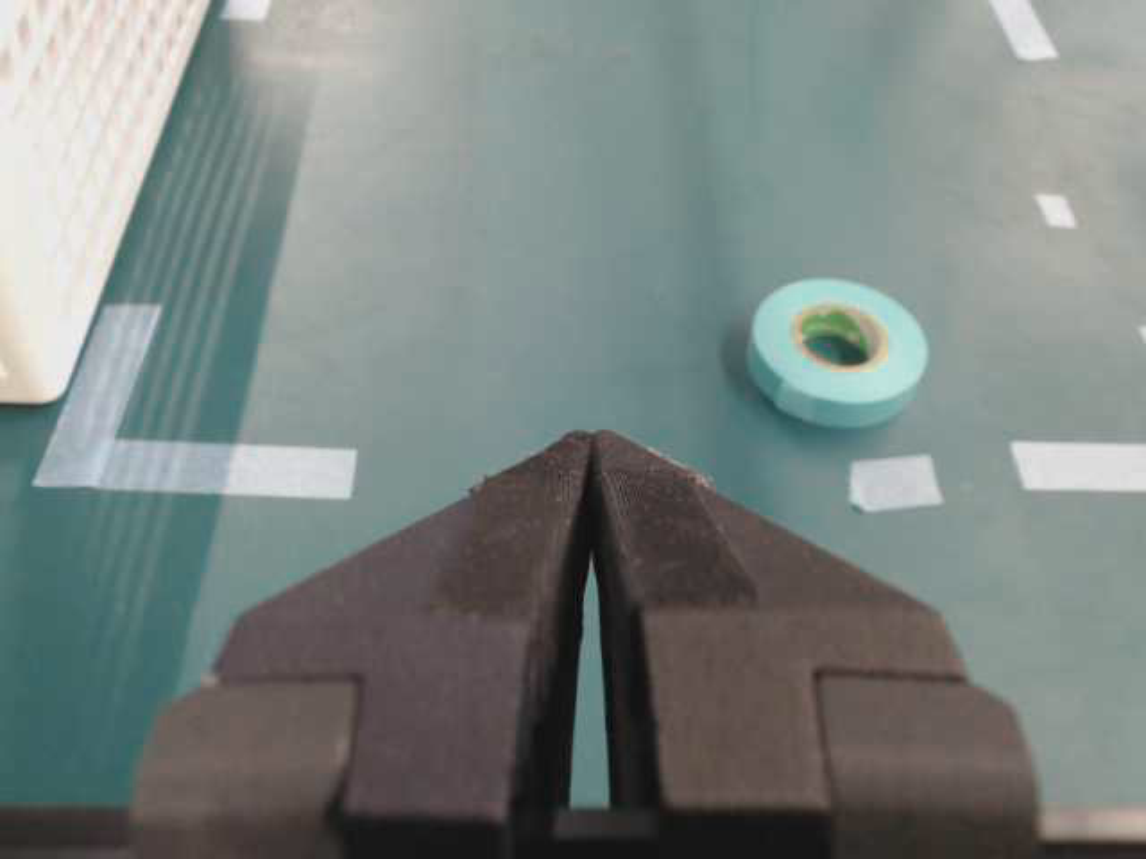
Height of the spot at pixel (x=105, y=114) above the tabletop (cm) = 5
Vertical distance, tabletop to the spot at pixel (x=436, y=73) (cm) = 0
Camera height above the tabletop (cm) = 26
